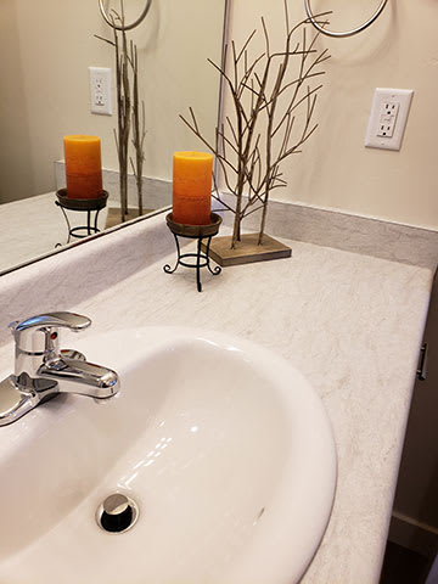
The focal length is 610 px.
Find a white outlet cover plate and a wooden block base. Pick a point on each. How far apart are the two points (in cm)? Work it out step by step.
White outlet cover plate: pixel (399, 122), depth ≈ 117.4 cm
Wooden block base: pixel (246, 250), depth ≈ 122.0 cm
Offset across the image ≈ 37.8 cm
Depth offset = 122.0 − 117.4 = 4.6 cm
Distance = √(offset across the image² + depth offset²) = √(37.8² + 4.6²) = 38.1 cm
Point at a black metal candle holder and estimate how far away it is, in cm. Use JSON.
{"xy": [198, 254], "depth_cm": 107.0}
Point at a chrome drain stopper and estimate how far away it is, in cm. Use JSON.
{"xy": [117, 514], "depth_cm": 78.1}
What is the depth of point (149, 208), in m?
1.224
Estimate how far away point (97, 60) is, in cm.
104.3
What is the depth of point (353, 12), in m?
1.142
